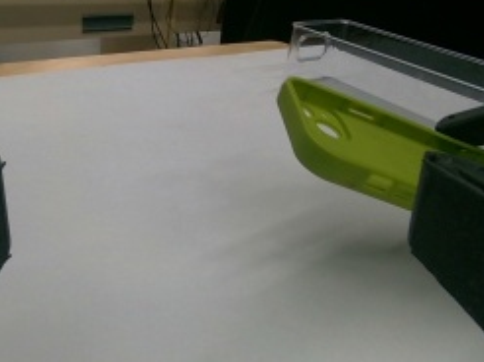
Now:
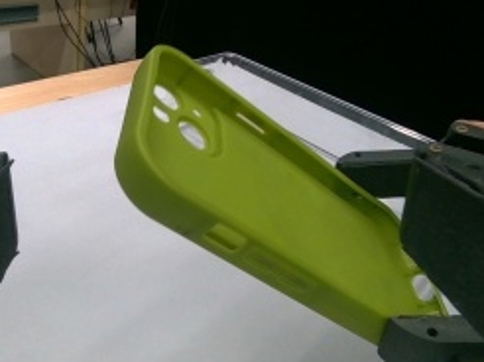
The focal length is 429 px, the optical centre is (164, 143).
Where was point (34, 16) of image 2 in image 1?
[129, 25]
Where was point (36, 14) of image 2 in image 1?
[131, 23]
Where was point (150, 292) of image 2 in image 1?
[291, 174]
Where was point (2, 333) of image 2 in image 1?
[179, 182]
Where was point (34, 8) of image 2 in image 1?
[130, 18]
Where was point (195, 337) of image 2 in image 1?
[334, 203]
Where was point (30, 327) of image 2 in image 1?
[199, 181]
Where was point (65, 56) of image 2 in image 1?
hidden
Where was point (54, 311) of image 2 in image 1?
[215, 175]
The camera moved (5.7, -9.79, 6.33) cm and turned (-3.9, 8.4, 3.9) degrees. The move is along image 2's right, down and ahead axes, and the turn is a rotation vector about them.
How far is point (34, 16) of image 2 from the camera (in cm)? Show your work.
In image 1: (129, 25)
Lens distortion: small
Without the rotation = (129, 25) rotated by (3.9, -8.4, -3.9) degrees = (54, -5)
Parallax in y = -5 - 16 = -21 px
Pixels from centre = -5 - 143 = -148 px
Depth = (focal length * move down - pixels from centre * move ahead) / parallax = (429 * (-9.79) - (-148) * 6.33) / (-21) = (-4199.91 - (-936.84)) / (-21) = -3263.07 / (-21) = 155.4 cm
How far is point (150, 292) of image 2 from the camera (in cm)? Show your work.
In image 1: (291, 174)
Lens distortion: small
Without the rotation = (291, 174) rotated by (3.9, -8.4, -3.9) degrees = (226, 138)
Parallax in y = 138 - 292 = -154 px
Pixels from centre = 138 - 143 = -5 px
Depth = (focal length * move down - pixels from centre * move ahead) / parallax = (429 * (-9.79) - (-5) * 6.33) / (-154) = (-4199.91 - (-31.65)) / (-154) = -4168.26 / (-154) = 27.1 cm
